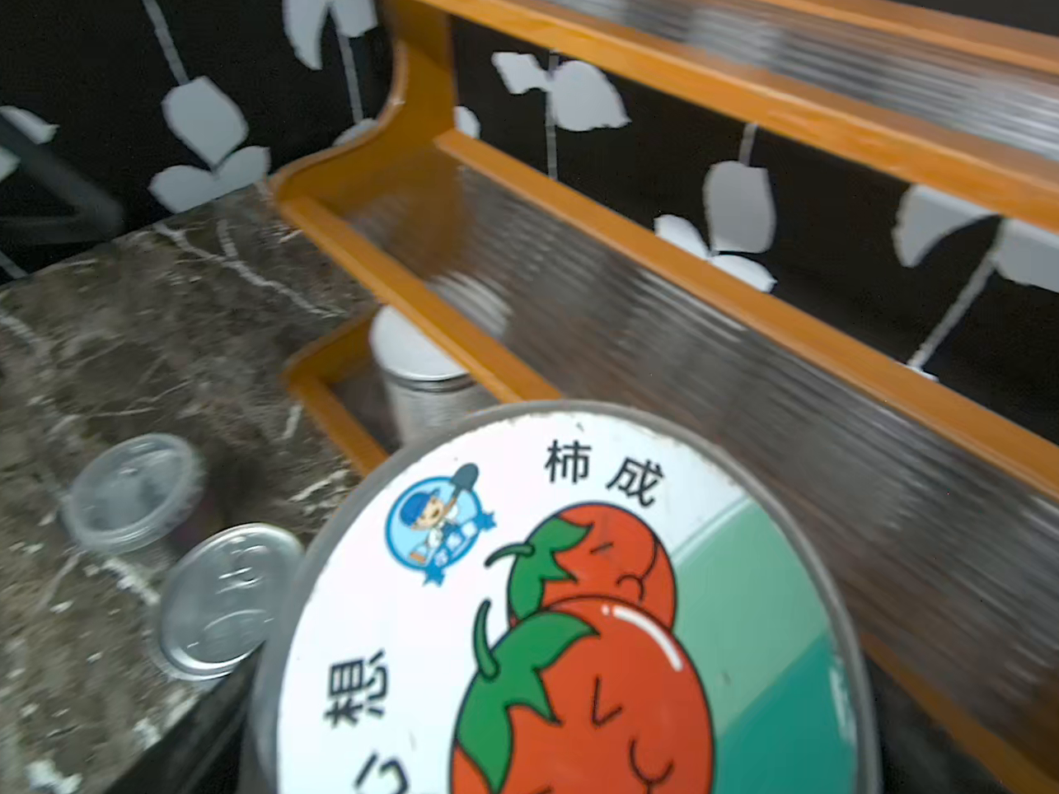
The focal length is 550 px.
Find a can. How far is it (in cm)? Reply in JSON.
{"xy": [564, 627], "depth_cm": 7.6}
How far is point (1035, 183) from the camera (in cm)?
11.5
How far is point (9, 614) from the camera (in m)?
0.340
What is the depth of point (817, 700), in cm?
6.9
